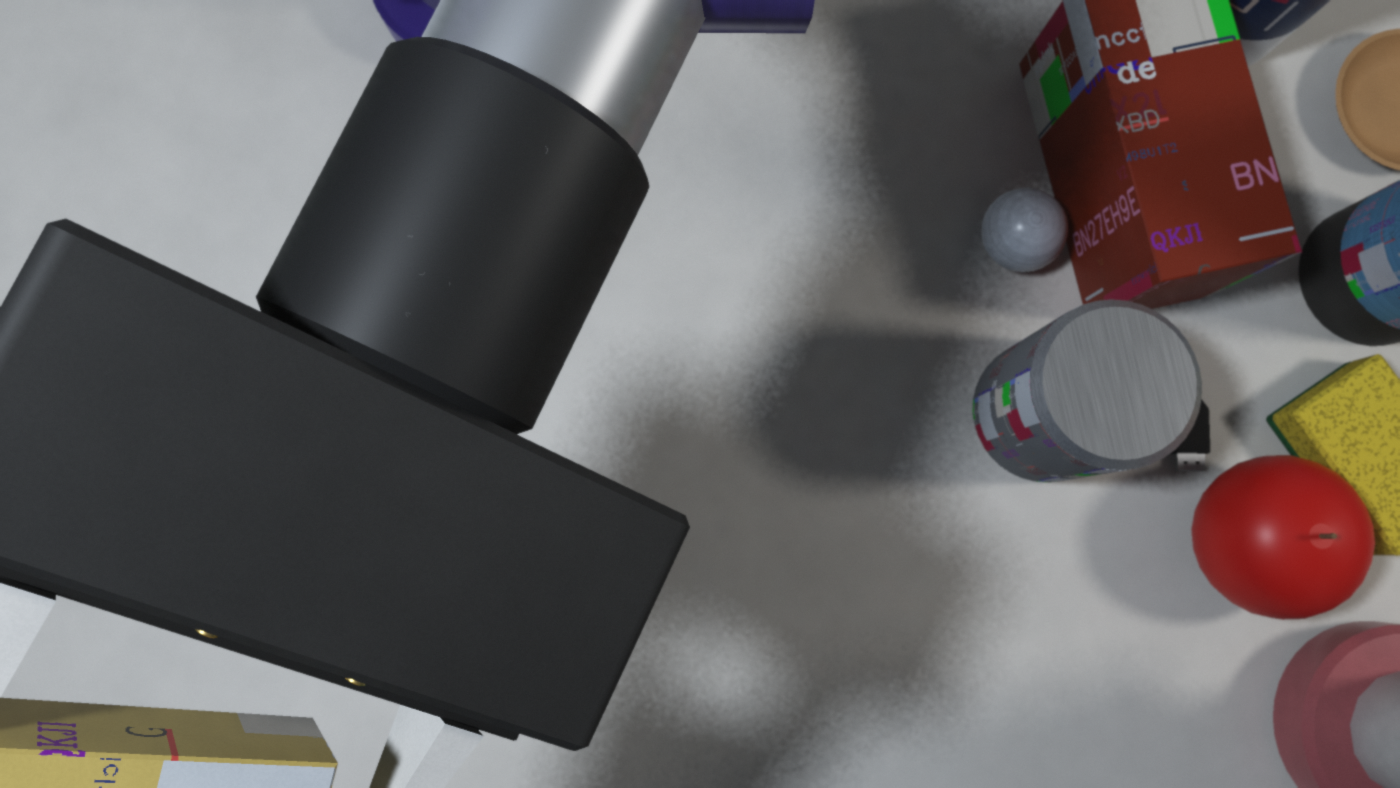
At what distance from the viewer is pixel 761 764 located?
1.873 feet

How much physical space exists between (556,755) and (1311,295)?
1.498 ft

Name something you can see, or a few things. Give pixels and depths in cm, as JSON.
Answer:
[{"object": "box", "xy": [1156, 149], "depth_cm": 51.5}, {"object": "sponge", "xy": [1353, 437], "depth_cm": 56.4}]

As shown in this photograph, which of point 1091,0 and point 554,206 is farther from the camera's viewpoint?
point 1091,0

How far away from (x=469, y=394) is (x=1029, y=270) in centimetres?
40.7

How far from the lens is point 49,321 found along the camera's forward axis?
0.687 ft

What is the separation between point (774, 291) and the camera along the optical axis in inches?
23.71

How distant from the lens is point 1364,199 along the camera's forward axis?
1.875 ft

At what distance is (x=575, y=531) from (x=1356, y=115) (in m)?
0.55

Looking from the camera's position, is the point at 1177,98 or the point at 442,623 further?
the point at 1177,98

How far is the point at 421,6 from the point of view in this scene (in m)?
0.58

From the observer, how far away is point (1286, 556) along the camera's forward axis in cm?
51.7

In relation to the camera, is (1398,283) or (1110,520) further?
(1110,520)

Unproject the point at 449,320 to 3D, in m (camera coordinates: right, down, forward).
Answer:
(-0.053, -0.016, 0.241)

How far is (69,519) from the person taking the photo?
0.21m

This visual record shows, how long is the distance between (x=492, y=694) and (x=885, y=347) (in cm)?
37.8

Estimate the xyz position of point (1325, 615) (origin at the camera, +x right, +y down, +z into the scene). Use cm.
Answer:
(32.0, 11.3, 58.3)

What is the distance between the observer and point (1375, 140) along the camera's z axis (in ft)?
2.01
